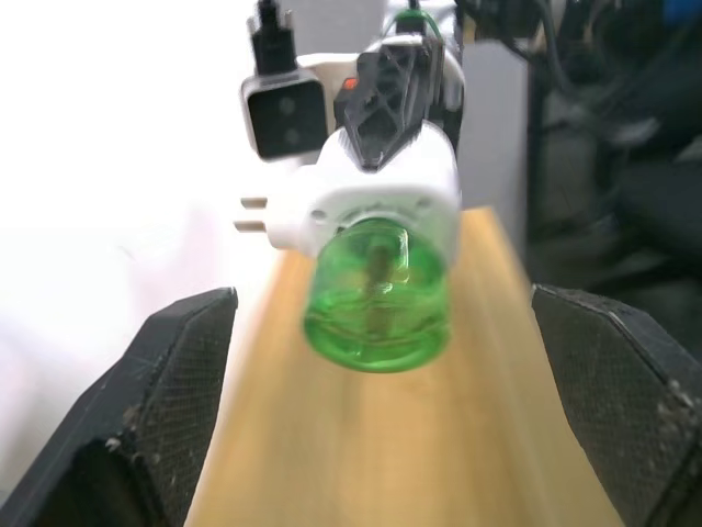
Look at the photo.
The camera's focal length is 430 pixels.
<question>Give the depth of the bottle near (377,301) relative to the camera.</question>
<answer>around 4.5 in</answer>
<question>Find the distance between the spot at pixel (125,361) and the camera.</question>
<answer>around 2.6 in</answer>
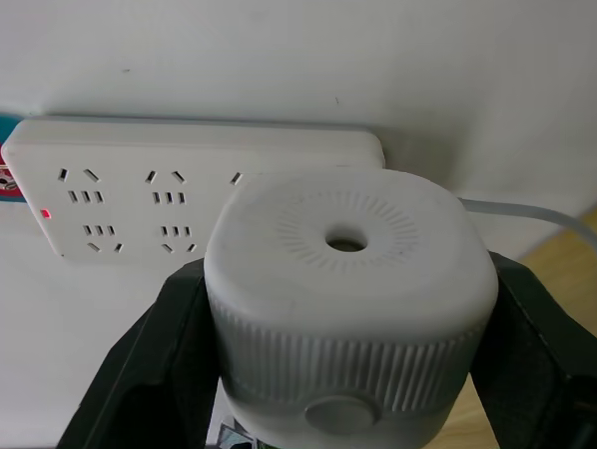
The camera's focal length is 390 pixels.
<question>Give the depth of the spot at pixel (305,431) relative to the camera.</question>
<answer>around 3.1 in</answer>
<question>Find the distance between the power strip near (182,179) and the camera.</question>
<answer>around 7.3 in</answer>
